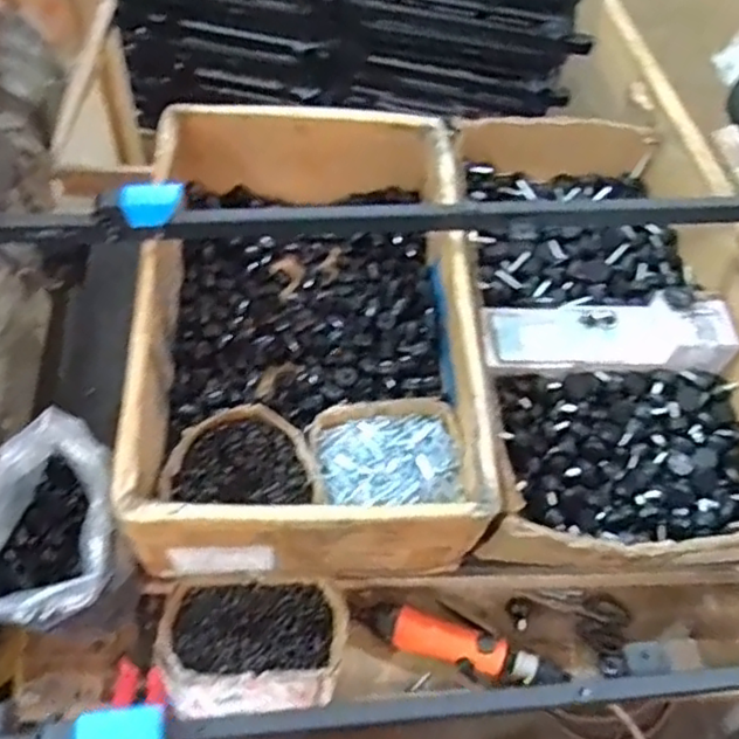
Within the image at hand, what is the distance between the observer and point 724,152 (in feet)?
3.443

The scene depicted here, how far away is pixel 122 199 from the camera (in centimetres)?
73.4

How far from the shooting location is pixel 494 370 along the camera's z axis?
2.896 feet

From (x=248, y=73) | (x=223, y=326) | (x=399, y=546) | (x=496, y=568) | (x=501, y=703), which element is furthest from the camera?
(x=248, y=73)

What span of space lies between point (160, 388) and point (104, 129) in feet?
2.291

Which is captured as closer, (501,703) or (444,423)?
(501,703)

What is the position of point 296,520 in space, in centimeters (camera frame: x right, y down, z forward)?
(-6.5, 13.4, 66.8)

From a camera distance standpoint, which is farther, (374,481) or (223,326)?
(223,326)

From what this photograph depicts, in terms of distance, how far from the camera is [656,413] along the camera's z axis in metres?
0.902

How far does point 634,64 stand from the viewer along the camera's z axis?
42.04 inches

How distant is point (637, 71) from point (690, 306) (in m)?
0.386

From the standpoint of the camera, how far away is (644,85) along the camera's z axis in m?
1.037

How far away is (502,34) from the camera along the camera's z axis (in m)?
1.536

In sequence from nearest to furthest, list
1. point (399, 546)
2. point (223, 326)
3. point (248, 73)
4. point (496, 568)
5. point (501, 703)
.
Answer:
point (501, 703) → point (399, 546) → point (496, 568) → point (223, 326) → point (248, 73)

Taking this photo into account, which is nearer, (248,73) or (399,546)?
(399,546)

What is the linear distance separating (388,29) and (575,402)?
1024 millimetres

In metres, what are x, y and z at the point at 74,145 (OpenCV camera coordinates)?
(-0.486, -0.369, 1.223)

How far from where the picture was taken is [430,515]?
672mm

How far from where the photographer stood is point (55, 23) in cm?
108.9

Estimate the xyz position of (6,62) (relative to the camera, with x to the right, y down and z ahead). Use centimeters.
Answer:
(-44.3, -37.5, 90.4)

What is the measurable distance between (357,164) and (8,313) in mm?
485

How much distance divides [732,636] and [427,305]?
0.519 m

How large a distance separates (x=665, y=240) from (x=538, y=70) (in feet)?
2.369
